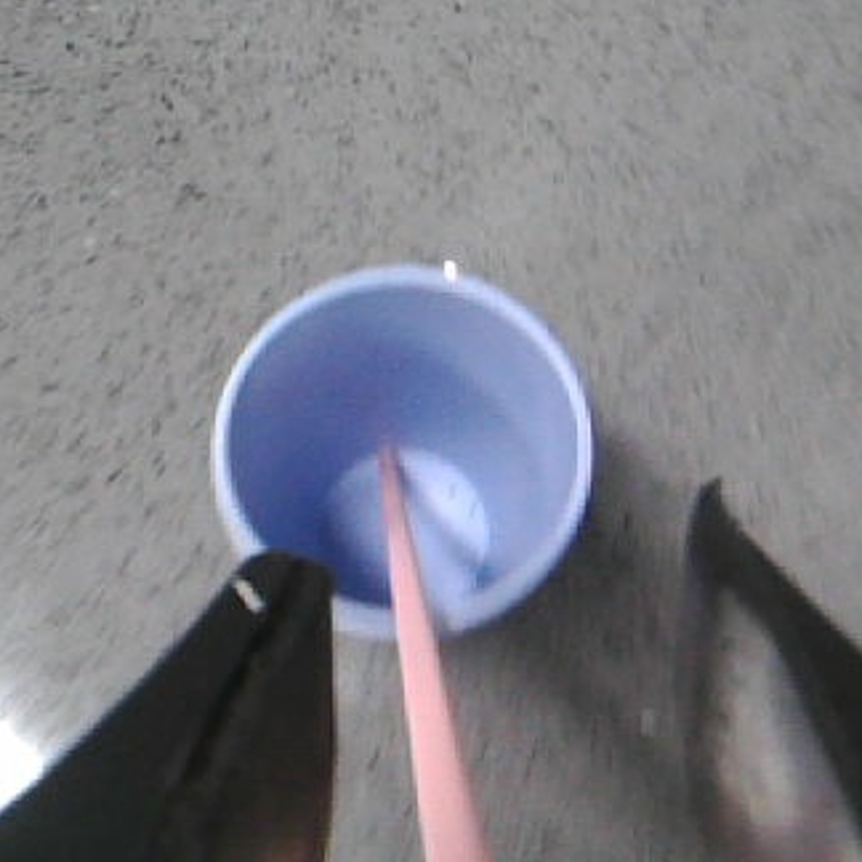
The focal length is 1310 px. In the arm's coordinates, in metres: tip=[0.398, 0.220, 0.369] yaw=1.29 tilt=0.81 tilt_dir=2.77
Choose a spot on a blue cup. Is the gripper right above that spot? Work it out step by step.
Blue cup: pixel (421, 363)
Spot straight below the gripper: (427, 822)
Gap right in the image ≈ -0.003 m
Gap up in the image ≈ 0.097 m
Image right, in the arm's axes = (cos(yaw), sin(yaw)) = (cos(1.29), sin(1.29)) = (0.277, 0.961)
Image up, in the arm's axes = (-sin(yaw), cos(yaw)) = (-0.961, 0.277)
Move = gap right × image right + gap up × image up = -0.003 × (0.277, 0.961) + 0.097 × (-0.961, 0.277) = (-0.094, 0.024) m
New position = tip + move = (0.398, 0.220) + (-0.094, 0.024) = (0.304, 0.244) m
Length of the move = √((-0.094)² + 0.024²) = 0.097 m
Lined up (within 0.02 m)? 0.097 ≥ 0.02, so no
